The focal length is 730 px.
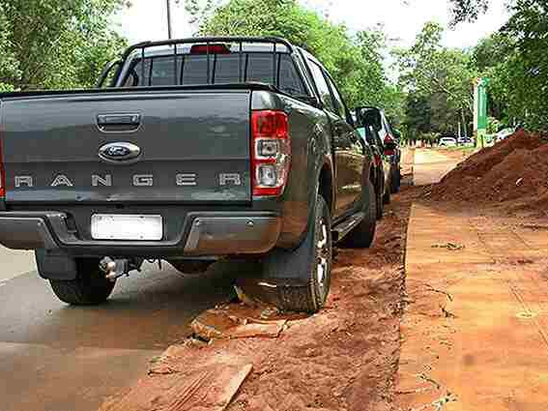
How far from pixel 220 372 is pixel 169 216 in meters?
1.03

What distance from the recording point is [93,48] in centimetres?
3927

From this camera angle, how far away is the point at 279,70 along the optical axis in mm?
6207

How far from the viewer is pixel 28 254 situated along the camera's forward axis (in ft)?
26.8

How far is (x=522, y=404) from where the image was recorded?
9.58 feet

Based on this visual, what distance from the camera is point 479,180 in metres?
12.9

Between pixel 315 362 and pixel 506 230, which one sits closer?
pixel 315 362

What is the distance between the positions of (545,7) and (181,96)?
366 inches

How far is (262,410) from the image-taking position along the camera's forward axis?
3306 mm

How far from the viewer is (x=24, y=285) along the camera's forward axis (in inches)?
254

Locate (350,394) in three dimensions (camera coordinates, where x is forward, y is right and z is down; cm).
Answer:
(347, 36, 89)

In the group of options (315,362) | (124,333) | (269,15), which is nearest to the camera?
(315,362)

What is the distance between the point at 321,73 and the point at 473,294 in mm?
2965

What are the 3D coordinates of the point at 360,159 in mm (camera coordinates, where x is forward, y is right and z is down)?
(7058, 828, -448)

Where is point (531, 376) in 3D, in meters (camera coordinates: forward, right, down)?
(3.21, 1.12, 0.74)

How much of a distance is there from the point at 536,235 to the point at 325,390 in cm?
448

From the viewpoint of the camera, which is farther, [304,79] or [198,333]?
[304,79]

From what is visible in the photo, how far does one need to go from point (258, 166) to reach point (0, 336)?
2180mm

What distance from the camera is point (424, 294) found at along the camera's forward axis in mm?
4773

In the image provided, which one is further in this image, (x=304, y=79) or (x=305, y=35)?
(x=305, y=35)

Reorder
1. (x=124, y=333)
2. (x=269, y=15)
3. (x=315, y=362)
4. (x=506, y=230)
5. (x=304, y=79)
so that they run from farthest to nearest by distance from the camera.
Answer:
1. (x=269, y=15)
2. (x=506, y=230)
3. (x=304, y=79)
4. (x=124, y=333)
5. (x=315, y=362)

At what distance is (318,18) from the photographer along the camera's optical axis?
54.0 meters

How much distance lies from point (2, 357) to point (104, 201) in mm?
1134
